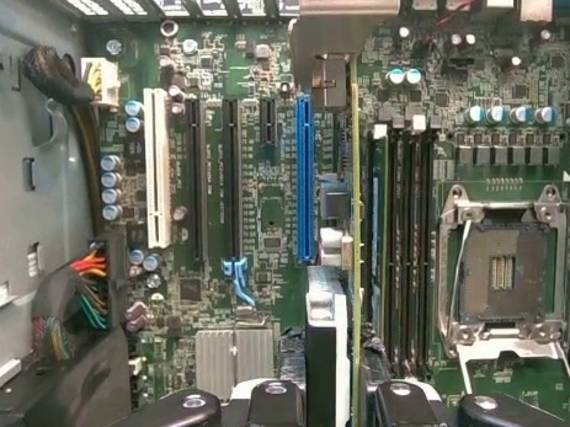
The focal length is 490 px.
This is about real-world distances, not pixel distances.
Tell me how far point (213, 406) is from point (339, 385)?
1.56 inches

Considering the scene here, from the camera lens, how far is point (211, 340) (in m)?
0.28

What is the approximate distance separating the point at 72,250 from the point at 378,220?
165 millimetres

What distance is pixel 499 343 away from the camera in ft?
0.91

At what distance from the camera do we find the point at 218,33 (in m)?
0.27

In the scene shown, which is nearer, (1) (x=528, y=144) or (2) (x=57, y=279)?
(2) (x=57, y=279)

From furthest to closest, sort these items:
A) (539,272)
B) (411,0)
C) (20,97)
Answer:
(539,272), (411,0), (20,97)

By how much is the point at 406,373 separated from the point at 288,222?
0.367 ft

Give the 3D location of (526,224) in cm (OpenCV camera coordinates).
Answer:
(14.1, 0.6, 27.6)

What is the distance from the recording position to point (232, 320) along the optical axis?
28.5 centimetres

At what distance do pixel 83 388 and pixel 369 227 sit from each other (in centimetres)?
16.3

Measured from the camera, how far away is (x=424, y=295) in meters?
0.28

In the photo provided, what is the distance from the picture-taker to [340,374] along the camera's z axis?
0.13 meters

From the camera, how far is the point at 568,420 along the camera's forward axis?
0.29 m

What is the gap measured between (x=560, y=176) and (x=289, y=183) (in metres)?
0.16

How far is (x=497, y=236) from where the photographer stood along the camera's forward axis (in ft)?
0.91

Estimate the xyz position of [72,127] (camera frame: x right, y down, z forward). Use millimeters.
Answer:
(-112, -46, 259)

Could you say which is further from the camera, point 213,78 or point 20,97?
point 213,78

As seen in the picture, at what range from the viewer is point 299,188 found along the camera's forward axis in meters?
0.27

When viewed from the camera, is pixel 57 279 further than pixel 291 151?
No

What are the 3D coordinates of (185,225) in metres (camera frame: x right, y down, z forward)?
(-0.056, 0.007, 0.278)

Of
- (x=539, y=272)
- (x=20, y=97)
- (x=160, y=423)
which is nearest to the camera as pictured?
(x=160, y=423)

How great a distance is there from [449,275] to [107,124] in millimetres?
213
